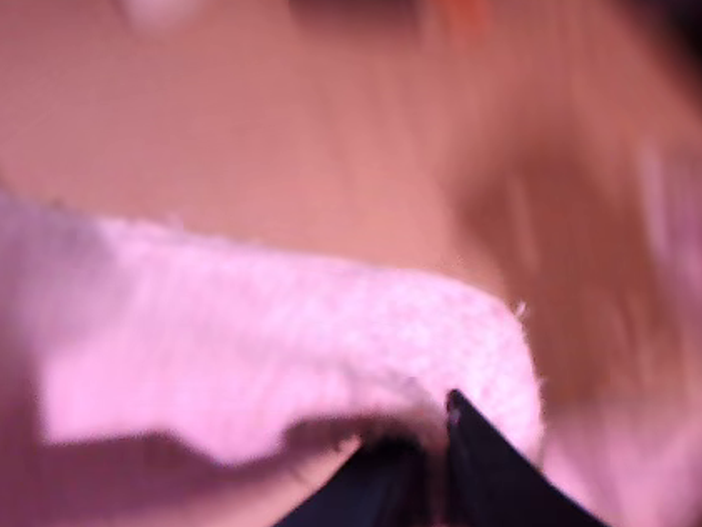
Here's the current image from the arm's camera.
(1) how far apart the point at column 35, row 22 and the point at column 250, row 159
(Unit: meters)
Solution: 0.113
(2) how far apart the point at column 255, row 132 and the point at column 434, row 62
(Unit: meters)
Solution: 0.146
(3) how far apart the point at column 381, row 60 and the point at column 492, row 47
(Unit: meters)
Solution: 0.101
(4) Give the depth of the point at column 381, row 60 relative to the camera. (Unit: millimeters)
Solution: 455
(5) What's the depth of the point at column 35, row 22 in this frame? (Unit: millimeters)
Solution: 357
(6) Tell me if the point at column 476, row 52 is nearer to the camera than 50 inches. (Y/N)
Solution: Y
